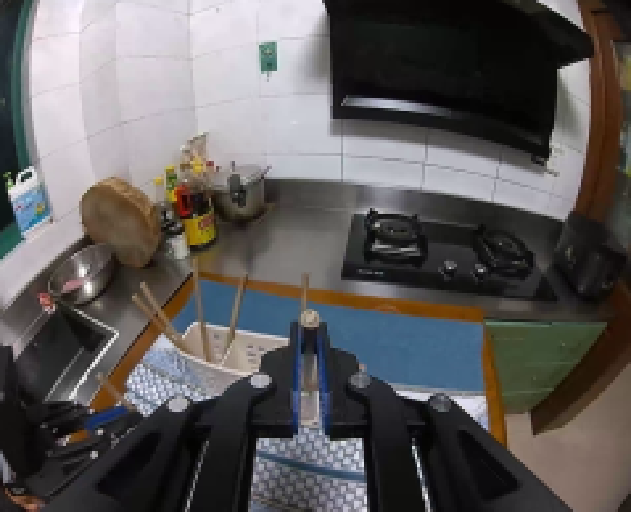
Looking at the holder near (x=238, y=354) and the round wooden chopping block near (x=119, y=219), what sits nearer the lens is the holder.
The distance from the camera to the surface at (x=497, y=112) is 672 millimetres.
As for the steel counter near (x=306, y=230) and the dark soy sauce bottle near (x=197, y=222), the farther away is the steel counter.
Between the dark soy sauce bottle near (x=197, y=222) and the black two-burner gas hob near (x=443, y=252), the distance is 820 millimetres.
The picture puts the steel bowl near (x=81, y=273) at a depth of 666 millimetres.
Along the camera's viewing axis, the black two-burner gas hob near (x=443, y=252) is 816 millimetres out.
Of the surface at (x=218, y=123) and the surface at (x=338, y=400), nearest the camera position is the surface at (x=338, y=400).
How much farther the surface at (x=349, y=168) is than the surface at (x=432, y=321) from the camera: 511 millimetres.
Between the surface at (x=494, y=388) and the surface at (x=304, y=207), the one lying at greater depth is the surface at (x=304, y=207).
